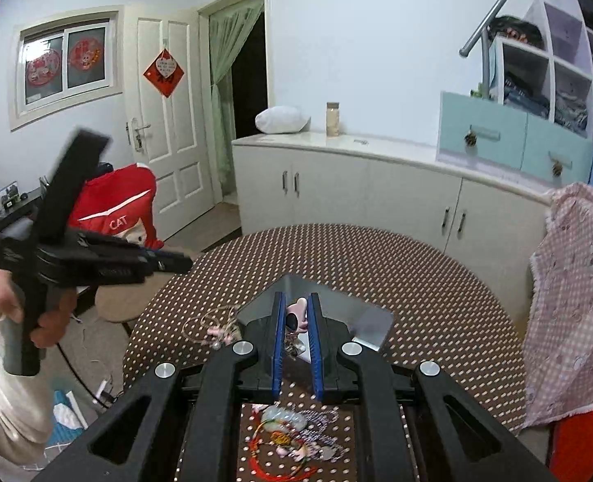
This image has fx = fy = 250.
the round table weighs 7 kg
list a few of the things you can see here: table, jewelry, cabinets, door, curtain, jar
camera to the surface at (184, 186) longer than camera to the surface at (455, 66)? Reply YES or NO. YES
If I'm looking through this camera, how far away is the metal box @ (373, 327), in centimeters? 23.0
Length of the straight line joining the surface at (184, 186) and the metal box @ (373, 327), in centimeters? 212.3
Is the gap between the camera and the surface at (393, 68) smaller than 40 cm? Reply YES or NO. NO
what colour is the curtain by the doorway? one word green
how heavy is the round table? the round table weighs 7 kg.
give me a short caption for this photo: gripper over a cluttered round table
